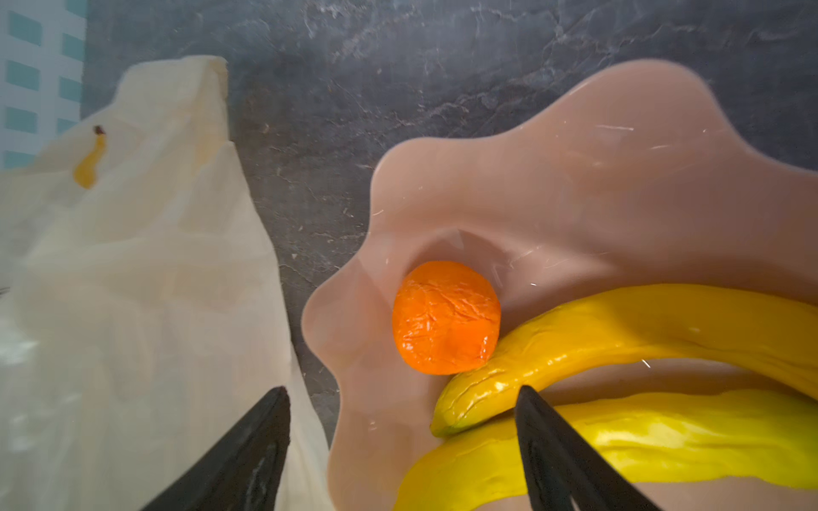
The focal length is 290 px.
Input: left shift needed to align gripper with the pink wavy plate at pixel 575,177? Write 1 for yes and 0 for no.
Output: 0
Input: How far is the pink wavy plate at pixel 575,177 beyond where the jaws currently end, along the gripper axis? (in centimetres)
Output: 6.0 centimetres.
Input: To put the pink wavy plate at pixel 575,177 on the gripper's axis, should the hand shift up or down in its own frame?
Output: Up.
